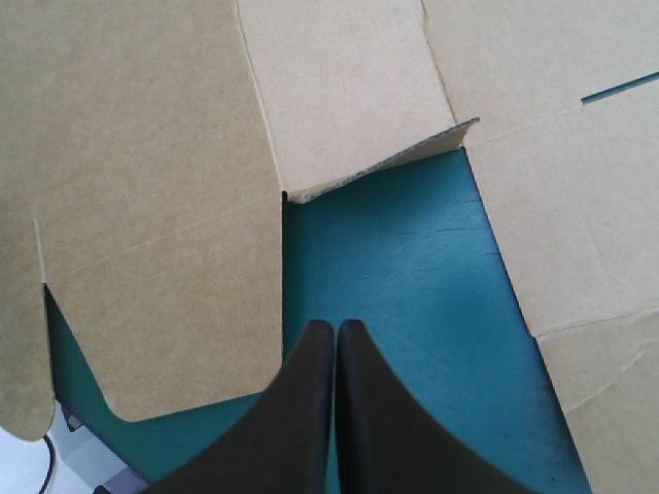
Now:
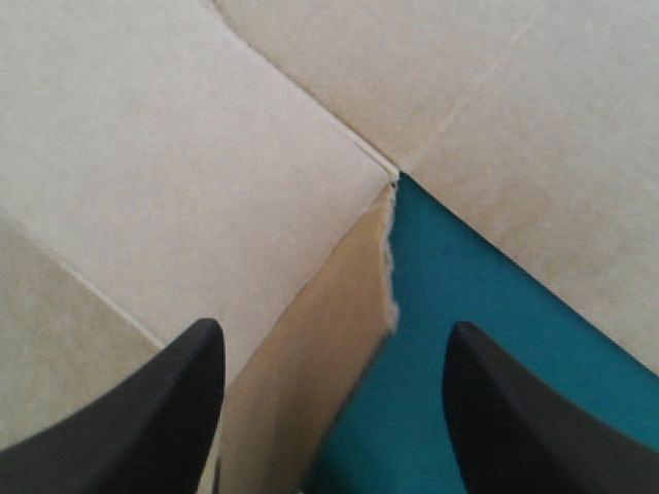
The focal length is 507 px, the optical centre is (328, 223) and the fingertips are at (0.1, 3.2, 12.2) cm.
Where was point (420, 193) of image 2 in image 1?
[464, 162]
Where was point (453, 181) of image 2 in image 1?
[486, 166]
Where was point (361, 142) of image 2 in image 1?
[451, 119]
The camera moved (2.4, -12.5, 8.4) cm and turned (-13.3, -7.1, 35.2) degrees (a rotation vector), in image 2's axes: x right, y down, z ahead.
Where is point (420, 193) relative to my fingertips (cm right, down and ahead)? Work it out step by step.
Match in image 1: (464, 162)
Lens distortion: small
Without the rotation = (464, 162) rotated by (13.3, 7.1, -35.2) degrees = (438, -58)
Parallax in y = -58 − 193 = -251 px
Pixels from centre = -58 − 223 = -281 px
Depth = (focal length × move down − pixels from centre × move ahead) ÷ parallax = (507 × (-12.5) − (-281) × 8.4) ÷ (-251) = (-6337.5 − (-2360.4)) ÷ (-251) = -3977.1 ÷ (-251) = 15.8 cm
Right of the camera = (x − centre x) × depth ÷ focal length = (420 − 328) × 15.8 ÷ 507 = 2.9 cm
Down from the camera = (y − centre y) × depth ÷ focal length = (193 − 223) × 15.8 ÷ 507 = -0.9 cm
Offset = (right, down, depth) − fingertips = (2.9, -0.9, 15.8) − (0.1, 3.2, 12.2) = (2.8, -4.1, 3.6) cm
Is that point where the fingertips would close? no
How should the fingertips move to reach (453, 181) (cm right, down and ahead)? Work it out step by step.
Match in image 1: (486, 166)
Lens distortion: small
Without the rotation = (486, 166) rotated by (13.3, 7.1, -35.2) degrees = (461, -70)
Parallax in y = -70 − 181 = -251 px
Pixels from centre = -70 − 223 = -293 px
Depth = (focal length × move down − pixels from centre × move ahead) ÷ parallax = (507 × (-12.5) − (-293) × 8.4) ÷ (-251) = (-6337.5 − (-2461.2)) ÷ (-251) = -3876.3 ÷ (-251) = 15.4 cm
Right of the camera = (x − centre x) × depth ÷ focal length = (453 − 328) × 15.4 ÷ 507 = 3.8 cm
Down from the camera = (y − centre y) × depth ÷ focal length = (181 − 223) × 15.4 ÷ 507 = -1.3 cm
Offset = (right, down, depth) − fingertips = (3.8, -1.3, 15.4) − (0.1, 3.2, 12.2) = (3.7, -4.5, 3.2) cm
Is that point where the fingertips would close? no
